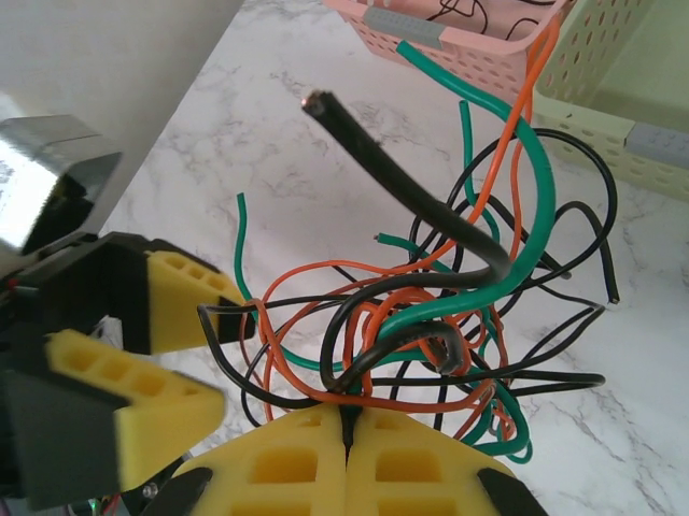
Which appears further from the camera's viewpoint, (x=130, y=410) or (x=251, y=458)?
(x=130, y=410)

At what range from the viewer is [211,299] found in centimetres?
21.2

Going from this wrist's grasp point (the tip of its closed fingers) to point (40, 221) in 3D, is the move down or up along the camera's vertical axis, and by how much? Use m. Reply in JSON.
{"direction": "up", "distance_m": 0.049}

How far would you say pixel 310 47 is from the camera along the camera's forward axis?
19.22 inches

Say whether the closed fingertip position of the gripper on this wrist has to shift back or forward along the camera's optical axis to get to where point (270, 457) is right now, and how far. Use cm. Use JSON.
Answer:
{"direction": "back", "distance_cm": 2.2}

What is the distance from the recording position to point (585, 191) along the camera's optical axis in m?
0.30

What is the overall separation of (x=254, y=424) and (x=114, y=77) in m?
0.50

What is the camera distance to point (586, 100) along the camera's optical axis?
307mm

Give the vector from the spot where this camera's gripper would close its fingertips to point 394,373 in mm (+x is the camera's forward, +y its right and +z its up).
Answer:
(233, 38, -51)

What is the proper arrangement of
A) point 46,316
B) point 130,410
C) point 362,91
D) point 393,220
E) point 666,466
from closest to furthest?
point 130,410 → point 46,316 → point 666,466 → point 393,220 → point 362,91

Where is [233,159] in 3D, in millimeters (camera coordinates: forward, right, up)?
(496, -130, 119)

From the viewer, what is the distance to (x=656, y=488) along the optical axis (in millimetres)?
232

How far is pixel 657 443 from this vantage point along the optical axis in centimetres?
23.7

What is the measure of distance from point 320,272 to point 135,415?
0.26 metres

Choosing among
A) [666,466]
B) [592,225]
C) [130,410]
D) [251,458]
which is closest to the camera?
[251,458]

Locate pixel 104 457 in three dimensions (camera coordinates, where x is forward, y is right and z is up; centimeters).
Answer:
(13.4, -7.6, -6.2)

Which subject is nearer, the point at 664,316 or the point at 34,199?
the point at 34,199

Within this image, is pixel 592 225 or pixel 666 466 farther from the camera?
pixel 592 225

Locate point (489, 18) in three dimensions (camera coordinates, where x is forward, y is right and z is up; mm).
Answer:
(374, 128, 216)

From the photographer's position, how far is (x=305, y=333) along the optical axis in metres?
0.37

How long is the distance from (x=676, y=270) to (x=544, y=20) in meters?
0.17

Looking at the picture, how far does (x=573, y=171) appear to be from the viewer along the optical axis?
304mm

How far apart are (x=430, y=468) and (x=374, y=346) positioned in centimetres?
2.5

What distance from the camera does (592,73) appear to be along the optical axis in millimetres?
298

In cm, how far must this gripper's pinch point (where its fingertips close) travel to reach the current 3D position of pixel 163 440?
8.1

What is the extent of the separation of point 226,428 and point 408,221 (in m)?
0.25

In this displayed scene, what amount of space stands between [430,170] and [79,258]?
27.1 cm
